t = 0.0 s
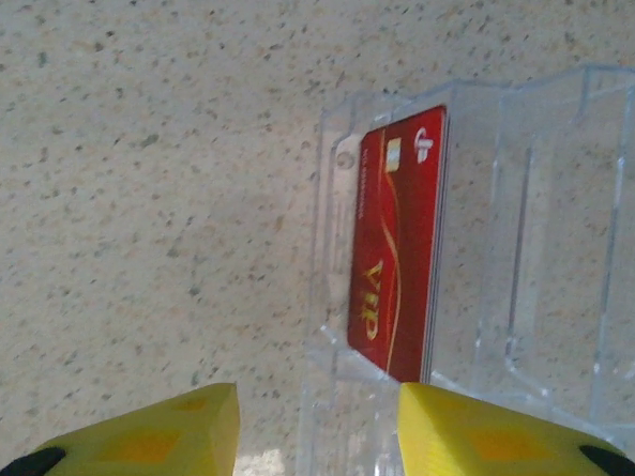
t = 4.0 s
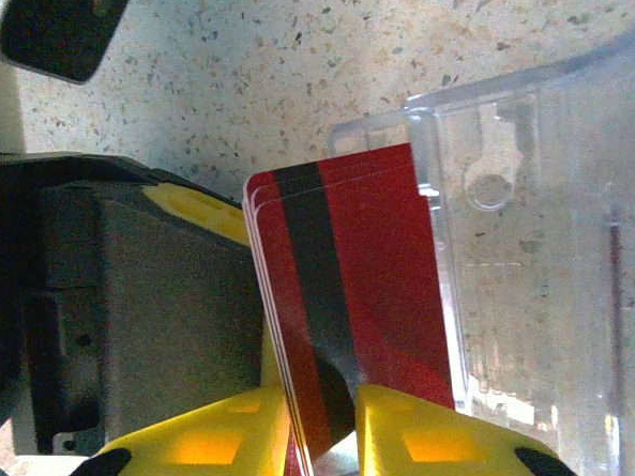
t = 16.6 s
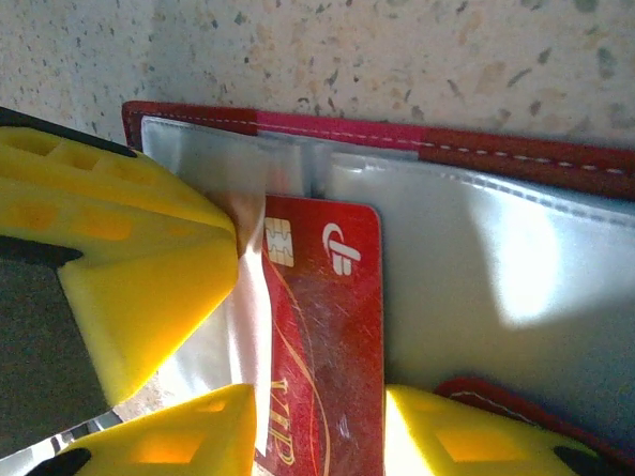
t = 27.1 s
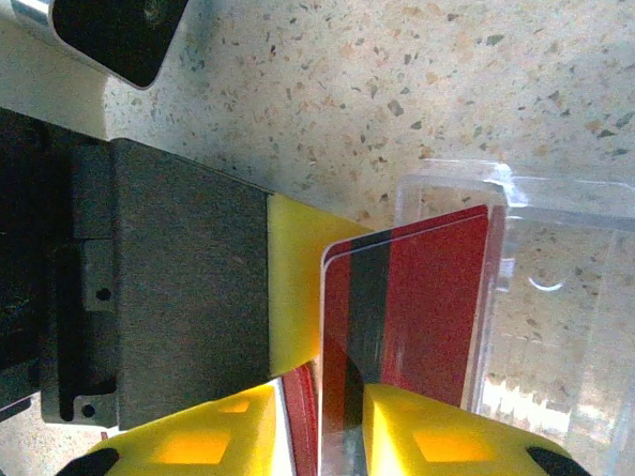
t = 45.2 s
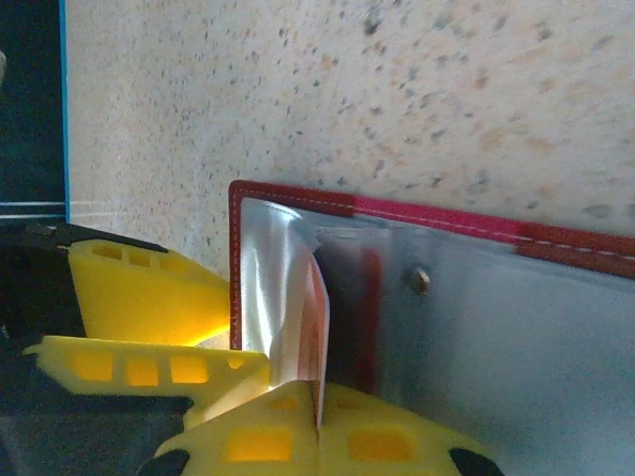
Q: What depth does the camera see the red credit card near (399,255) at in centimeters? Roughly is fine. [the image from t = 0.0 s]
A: about 14 cm
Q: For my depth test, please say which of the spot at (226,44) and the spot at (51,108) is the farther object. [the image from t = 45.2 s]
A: the spot at (51,108)
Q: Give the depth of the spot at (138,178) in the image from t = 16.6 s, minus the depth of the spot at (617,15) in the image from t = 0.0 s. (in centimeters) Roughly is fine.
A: -8 cm
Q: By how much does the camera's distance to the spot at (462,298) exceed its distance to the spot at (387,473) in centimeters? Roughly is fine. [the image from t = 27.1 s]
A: about 3 cm
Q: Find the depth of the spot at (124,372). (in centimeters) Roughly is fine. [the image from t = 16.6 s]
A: about 8 cm
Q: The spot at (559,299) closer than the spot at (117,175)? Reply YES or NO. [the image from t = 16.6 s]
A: YES
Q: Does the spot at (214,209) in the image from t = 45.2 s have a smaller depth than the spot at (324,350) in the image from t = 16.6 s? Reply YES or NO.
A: NO
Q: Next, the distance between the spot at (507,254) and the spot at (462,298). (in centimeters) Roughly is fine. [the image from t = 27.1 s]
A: about 2 cm
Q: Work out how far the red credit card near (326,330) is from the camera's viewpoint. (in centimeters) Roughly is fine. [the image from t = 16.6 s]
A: about 10 cm
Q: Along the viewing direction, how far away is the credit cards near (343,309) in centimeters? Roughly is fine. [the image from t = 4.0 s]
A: about 9 cm
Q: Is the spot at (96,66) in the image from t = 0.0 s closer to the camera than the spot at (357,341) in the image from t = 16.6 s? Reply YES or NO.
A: NO
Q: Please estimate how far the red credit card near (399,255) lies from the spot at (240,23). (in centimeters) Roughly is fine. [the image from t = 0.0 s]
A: about 11 cm
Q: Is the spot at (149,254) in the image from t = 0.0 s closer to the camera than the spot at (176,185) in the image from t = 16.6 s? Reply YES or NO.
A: NO
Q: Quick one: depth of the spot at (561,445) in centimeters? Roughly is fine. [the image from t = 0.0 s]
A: about 6 cm
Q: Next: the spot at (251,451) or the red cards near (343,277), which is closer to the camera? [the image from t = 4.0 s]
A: the spot at (251,451)
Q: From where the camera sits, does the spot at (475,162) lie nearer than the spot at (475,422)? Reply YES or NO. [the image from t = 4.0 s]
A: NO
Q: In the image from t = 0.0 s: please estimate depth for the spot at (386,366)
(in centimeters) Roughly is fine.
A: about 14 cm
